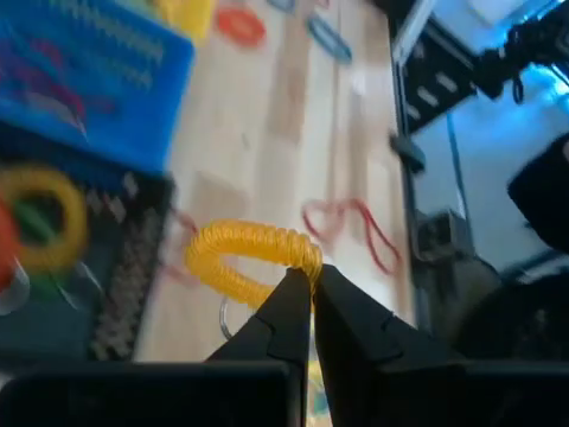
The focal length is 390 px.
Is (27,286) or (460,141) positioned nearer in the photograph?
(27,286)

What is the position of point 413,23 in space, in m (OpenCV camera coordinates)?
(0.189, -0.279, 0.564)

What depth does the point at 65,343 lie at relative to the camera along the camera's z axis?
19.7cm

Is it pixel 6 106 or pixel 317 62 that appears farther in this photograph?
pixel 317 62

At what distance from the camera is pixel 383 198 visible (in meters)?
0.413

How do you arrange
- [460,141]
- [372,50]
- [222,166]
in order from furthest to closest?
[460,141], [372,50], [222,166]

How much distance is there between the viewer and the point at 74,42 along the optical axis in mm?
260

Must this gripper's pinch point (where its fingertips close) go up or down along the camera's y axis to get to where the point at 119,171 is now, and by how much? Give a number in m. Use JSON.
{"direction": "up", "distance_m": 0.043}

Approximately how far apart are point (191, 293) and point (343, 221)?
0.167m

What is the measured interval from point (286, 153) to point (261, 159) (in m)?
0.031

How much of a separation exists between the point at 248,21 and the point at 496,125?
10.730 ft

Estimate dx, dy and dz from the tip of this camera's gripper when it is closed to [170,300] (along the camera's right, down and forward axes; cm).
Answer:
(-8.1, 3.5, 13.1)

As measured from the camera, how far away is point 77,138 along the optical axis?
7.45 inches

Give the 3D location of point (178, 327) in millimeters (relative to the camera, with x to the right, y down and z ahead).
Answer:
(-66, 71, 236)

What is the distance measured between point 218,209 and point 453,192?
2.198 metres

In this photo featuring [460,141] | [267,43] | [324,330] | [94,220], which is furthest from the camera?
[460,141]

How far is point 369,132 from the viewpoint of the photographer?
17.74 inches

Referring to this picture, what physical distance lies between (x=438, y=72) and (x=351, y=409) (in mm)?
736

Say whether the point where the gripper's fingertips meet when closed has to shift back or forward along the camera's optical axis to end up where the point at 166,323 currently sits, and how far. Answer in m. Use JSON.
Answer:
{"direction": "forward", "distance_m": 0.124}

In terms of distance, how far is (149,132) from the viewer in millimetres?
238

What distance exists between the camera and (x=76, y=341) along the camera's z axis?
200 millimetres

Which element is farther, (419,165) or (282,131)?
(419,165)

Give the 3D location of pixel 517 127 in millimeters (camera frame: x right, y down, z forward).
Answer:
(2040, -753, 3371)

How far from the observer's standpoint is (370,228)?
379 millimetres

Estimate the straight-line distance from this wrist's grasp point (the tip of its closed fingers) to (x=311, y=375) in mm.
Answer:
177

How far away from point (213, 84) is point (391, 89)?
28.6 cm

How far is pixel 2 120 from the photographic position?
176 mm
